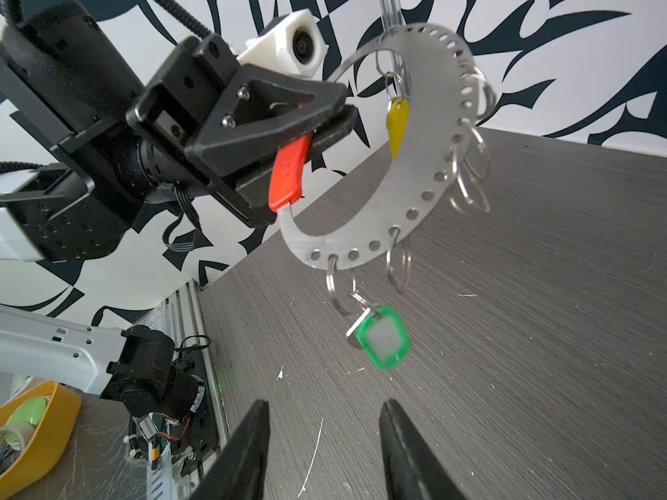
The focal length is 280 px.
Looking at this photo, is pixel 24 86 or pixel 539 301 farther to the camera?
pixel 539 301

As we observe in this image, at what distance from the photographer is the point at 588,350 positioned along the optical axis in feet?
0.986

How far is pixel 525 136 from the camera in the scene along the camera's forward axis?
0.552m

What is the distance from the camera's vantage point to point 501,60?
1.795 ft

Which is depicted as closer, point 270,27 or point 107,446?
point 270,27

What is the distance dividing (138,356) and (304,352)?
8.88 inches

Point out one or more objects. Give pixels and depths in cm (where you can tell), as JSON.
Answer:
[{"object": "keyring", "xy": [433, 173]}, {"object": "yellow bowl", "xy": [57, 428], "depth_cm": 48.1}, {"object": "green tag", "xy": [381, 338]}, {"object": "yellow tag", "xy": [397, 125]}]

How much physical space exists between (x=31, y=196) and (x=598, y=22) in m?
0.690

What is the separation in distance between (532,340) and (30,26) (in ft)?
1.570

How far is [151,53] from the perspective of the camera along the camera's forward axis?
0.491 meters

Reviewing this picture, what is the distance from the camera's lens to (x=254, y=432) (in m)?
0.079

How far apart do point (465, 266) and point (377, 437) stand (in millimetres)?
251

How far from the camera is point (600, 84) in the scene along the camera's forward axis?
0.452 metres

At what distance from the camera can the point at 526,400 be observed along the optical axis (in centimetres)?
29.3

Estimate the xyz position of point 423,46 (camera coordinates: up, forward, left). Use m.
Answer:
(0.089, 0.132, -0.042)

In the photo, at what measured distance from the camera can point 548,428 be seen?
273 mm

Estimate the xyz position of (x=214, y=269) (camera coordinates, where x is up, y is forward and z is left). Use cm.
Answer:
(-4.8, 72.2, 31.3)

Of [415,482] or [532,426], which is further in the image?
[532,426]
